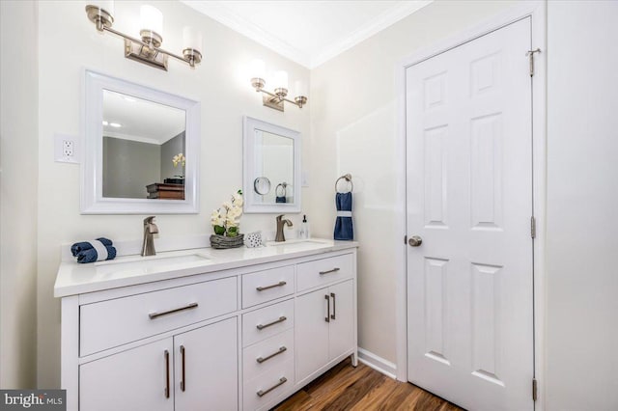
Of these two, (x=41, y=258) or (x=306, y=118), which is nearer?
(x=41, y=258)

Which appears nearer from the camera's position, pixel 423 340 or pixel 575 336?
pixel 575 336

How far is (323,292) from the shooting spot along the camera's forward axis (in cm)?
171

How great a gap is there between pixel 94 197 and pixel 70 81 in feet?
1.86

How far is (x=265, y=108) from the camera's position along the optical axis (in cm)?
210

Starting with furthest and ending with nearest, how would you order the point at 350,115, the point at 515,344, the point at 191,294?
1. the point at 350,115
2. the point at 515,344
3. the point at 191,294

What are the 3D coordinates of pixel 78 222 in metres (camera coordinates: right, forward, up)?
(-1.13, 1.31, -0.08)

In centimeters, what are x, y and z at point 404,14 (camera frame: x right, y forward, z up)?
(64, 179, 128)

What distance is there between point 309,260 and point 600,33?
1.69 metres

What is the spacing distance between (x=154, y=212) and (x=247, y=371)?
3.26ft

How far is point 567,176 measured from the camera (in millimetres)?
1183

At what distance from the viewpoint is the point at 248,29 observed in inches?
77.0

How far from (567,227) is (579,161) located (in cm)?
29

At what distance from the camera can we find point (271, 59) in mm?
2150

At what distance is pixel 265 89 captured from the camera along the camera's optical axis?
2074mm

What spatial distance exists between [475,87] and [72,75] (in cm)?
207

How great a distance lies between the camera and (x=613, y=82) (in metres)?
1.08

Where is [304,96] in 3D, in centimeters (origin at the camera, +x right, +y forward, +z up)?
(-4, 218, 89)

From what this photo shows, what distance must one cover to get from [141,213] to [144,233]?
0.12 meters

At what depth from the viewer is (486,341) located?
144 centimetres

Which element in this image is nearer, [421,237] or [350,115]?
[421,237]

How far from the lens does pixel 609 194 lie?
42.6 inches

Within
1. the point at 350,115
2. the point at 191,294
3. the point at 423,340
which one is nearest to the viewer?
the point at 191,294
